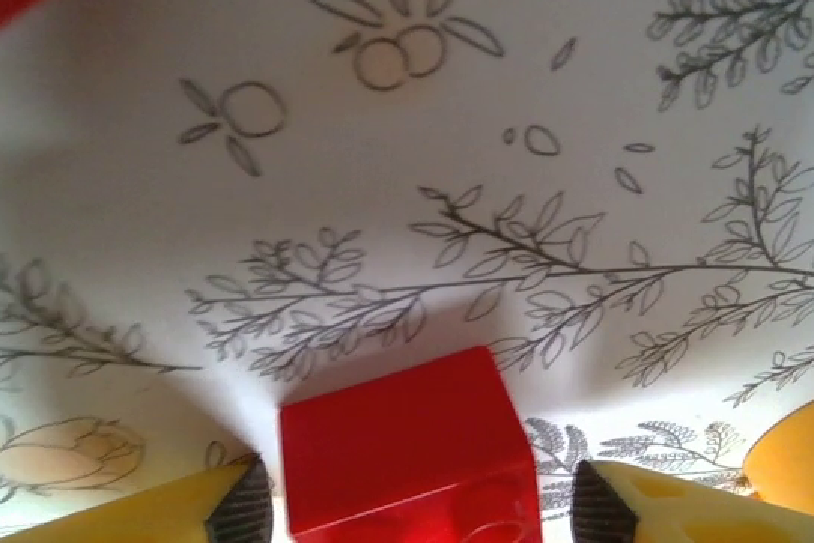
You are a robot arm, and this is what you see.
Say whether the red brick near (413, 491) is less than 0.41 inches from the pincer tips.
No.
